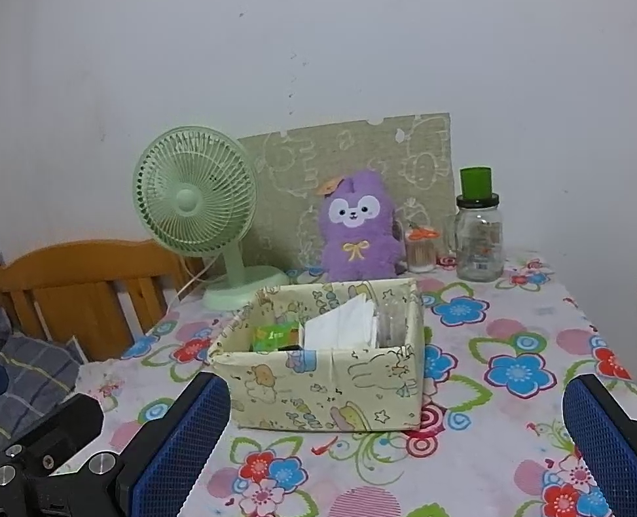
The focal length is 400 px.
Operator: Relative to the camera, is pixel (588, 29) nearer than pixel (594, 438)?
Robot: no
Operator: Estimate the distance between the camera and pixel (394, 224). Use mm. Digits only.
Robot: 734
Operator: From where the camera is, is pixel (294, 334) the more distant one compared to pixel (112, 329)?
Robot: no
Operator: Compute the depth of pixel (138, 416) in camera coordinates. Use mm. Digits only.
Robot: 445
Operator: What's the range from the camera to pixel (122, 185)? Use mm. Digits only.
Robot: 884
Operator: Taking depth into account, what's the distance between pixel (594, 438) and pixel (294, 334)? Use mm. Digits only.
Robot: 354
Operator: Distance of pixel (112, 329) relative to pixel (122, 185)? Use mm. Digits only.
Robot: 399
